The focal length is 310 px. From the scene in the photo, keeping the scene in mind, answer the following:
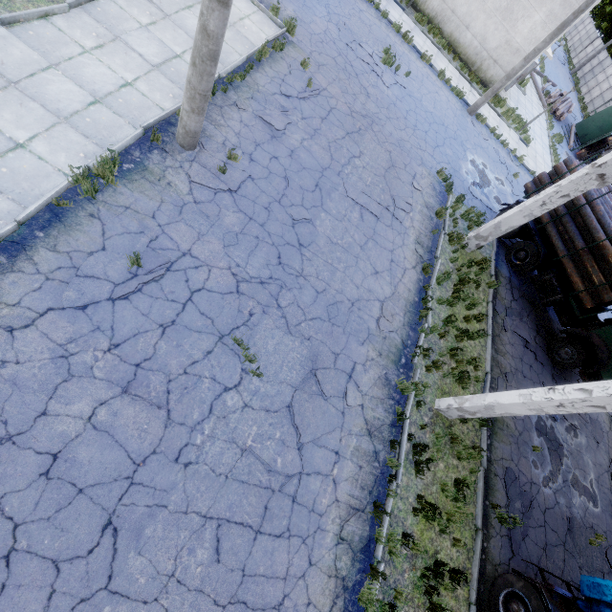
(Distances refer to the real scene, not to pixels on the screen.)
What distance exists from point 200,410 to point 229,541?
221 cm

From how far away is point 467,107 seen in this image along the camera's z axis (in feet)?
59.5

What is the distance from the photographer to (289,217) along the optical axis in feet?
27.2

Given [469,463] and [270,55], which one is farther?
[270,55]

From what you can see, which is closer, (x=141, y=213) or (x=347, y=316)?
(x=141, y=213)

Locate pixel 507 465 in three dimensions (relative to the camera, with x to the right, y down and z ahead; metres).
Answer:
(6.07, 4.80, 9.23)

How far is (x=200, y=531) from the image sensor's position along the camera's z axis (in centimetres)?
503

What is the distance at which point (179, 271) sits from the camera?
6.32 meters

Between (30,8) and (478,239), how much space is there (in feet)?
46.7

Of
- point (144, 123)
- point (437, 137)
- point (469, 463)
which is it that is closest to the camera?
point (144, 123)

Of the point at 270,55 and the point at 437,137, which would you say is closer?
the point at 270,55

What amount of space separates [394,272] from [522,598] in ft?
27.7

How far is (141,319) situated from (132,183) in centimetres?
303

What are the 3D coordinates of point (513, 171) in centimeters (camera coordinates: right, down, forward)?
(1248, -806, 1836)

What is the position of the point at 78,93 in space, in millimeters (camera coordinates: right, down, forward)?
(-4871, -4563, 6562)

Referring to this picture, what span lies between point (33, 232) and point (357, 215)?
791cm

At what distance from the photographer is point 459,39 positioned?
64.7 feet

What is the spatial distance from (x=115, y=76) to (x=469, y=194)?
14.1 metres

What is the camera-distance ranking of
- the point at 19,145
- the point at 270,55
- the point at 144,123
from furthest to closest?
the point at 270,55, the point at 144,123, the point at 19,145

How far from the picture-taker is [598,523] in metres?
10.5

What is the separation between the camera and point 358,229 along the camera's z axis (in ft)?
31.3

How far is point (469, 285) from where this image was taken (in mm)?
11602

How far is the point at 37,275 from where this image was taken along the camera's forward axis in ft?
16.8
